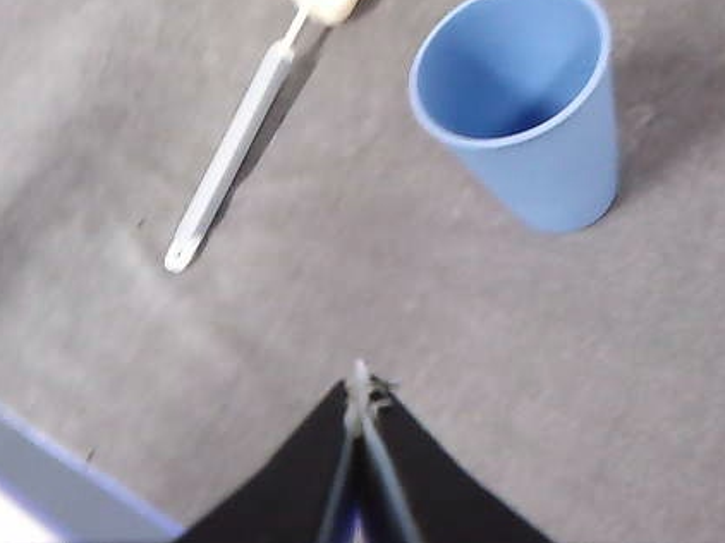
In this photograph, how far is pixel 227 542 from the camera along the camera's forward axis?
0.264 ft

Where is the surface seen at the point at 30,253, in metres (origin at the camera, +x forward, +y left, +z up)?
(0.560, 0.240, 0.013)

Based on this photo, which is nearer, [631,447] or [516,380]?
[631,447]

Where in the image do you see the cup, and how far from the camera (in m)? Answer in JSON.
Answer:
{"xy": [523, 100], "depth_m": 0.383}

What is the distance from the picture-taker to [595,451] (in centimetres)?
34.4

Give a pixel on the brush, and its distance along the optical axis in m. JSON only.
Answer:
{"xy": [270, 81], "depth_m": 0.504}

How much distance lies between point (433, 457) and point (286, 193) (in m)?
0.39

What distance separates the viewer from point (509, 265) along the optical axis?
0.40m

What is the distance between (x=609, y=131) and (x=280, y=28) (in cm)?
29.5

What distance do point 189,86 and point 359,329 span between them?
0.25 meters

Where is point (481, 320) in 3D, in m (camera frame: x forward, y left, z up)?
(0.391, -0.060, -0.025)

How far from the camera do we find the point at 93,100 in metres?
0.60

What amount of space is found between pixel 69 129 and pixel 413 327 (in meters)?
0.35

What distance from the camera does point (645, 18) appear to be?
418mm

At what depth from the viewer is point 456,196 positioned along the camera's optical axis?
426 mm

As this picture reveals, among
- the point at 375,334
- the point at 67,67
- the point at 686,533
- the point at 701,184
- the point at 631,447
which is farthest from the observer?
the point at 67,67

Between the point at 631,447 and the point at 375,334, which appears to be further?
the point at 375,334

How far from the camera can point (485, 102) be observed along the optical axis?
1.222ft

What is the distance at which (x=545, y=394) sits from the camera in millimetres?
363
